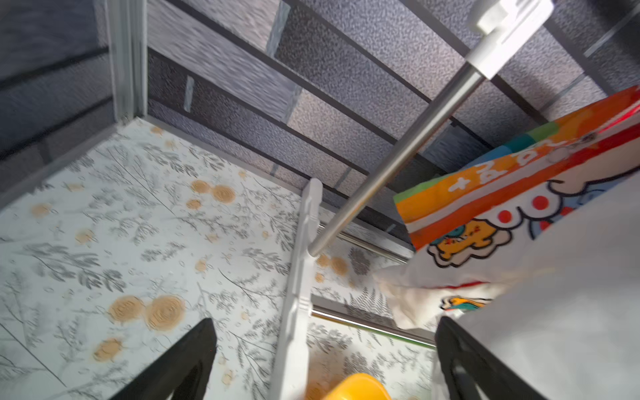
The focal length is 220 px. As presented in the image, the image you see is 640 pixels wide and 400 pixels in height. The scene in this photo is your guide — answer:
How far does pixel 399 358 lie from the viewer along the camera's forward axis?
40.7 centimetres

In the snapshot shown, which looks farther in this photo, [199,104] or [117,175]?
[199,104]

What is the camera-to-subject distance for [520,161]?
29.2 cm

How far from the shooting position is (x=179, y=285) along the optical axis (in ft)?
0.990

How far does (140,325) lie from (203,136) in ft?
1.143

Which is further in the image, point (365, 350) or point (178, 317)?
point (365, 350)

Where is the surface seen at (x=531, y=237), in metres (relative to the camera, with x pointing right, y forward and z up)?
(0.191, 0.206, -0.033)

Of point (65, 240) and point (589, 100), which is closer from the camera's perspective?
point (65, 240)

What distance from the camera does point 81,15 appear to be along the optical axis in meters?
0.298

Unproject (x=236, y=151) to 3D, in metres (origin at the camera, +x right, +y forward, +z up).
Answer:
(-0.193, 0.501, 0.099)

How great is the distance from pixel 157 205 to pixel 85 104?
200 millimetres

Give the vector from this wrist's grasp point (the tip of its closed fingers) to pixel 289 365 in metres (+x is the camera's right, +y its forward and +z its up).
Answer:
(-0.042, 0.175, -0.138)

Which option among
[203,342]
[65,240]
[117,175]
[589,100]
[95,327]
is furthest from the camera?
[589,100]

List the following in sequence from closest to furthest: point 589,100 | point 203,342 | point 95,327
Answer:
point 203,342 → point 95,327 → point 589,100

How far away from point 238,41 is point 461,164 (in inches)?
19.44

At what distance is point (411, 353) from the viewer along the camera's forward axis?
1.398ft

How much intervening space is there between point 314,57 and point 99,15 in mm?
312

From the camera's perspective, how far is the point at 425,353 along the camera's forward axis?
44.3 centimetres

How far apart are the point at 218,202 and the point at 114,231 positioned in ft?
0.472

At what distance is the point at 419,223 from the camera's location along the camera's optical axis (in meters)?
0.377

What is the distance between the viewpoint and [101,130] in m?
0.382

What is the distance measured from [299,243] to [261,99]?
0.265 m

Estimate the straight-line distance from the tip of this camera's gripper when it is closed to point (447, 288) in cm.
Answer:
19.9

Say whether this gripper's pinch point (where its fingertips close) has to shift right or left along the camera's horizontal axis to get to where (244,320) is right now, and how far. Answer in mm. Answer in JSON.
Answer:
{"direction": "left", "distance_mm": 111}

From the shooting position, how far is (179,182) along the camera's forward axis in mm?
390

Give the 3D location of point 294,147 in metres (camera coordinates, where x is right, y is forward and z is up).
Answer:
(-0.062, 0.489, 0.104)

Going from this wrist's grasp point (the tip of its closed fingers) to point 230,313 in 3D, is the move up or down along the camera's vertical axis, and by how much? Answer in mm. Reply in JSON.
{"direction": "down", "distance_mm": 99}
